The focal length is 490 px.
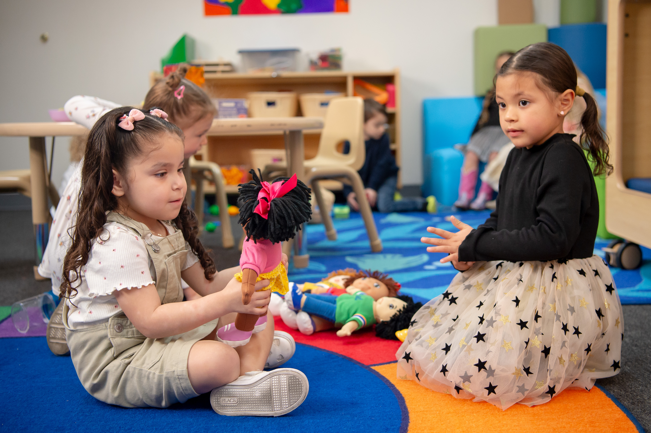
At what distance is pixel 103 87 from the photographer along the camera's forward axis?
3775 mm

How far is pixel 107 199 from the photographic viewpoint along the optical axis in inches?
32.6

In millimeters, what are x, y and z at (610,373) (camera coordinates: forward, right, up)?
(946, 546, -301)

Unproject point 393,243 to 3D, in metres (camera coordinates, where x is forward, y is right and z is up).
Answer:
(2.28, 0.31, -0.13)

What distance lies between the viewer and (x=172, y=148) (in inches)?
32.9

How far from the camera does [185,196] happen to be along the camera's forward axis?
1.28 m

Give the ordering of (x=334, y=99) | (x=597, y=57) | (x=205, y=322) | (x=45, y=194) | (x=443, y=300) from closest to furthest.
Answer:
(x=205, y=322) < (x=443, y=300) < (x=45, y=194) < (x=334, y=99) < (x=597, y=57)

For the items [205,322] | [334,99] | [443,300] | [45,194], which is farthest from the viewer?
[334,99]

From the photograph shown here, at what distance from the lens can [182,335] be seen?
903mm

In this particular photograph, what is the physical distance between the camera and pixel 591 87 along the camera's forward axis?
1.83m

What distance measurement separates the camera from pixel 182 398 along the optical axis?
0.83 metres

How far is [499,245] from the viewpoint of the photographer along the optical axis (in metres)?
0.90

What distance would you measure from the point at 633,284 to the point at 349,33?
292cm

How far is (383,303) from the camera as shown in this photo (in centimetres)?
124

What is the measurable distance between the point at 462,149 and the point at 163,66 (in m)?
2.31

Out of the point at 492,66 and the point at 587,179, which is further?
the point at 492,66

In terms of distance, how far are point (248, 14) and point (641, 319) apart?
3391 mm

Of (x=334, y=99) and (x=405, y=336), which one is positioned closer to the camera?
(x=405, y=336)

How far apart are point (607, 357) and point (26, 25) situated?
13.9ft

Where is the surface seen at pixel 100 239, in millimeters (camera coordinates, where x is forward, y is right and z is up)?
(811, -370, -37)

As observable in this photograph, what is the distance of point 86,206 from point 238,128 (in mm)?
794

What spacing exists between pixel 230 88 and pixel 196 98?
8.35 ft

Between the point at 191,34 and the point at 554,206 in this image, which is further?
the point at 191,34
